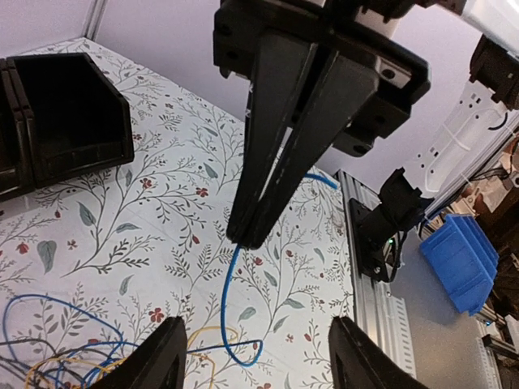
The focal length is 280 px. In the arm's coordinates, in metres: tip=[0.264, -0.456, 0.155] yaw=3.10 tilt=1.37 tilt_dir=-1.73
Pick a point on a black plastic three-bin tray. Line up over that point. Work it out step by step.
Black plastic three-bin tray: at (66, 127)
Spot straight below the gripper: (164, 382)
Error right in the picture ≈ -0.206 m
Error up in the picture ≈ 0.241 m
Picture right, in the arm's axes = (cos(yaw), sin(yaw)) = (cos(3.10), sin(3.10)) = (-0.999, 0.042)
Picture up, in the arm's axes = (-sin(yaw), cos(yaw)) = (-0.042, -0.999)
Move = error right × picture right + error up × picture up = -0.206 × (-0.999, 0.042) + 0.241 × (-0.042, -0.999) = (0.196, -0.249) m
Target = tip + move = (0.264, -0.456) + (0.196, -0.249) = (0.460, -0.705) m
Distance to move = √(0.196² + (-0.249)²) = 0.317 m
Lined up to begin with (within 0.02 m)? 0.317 ≥ 0.02, so no
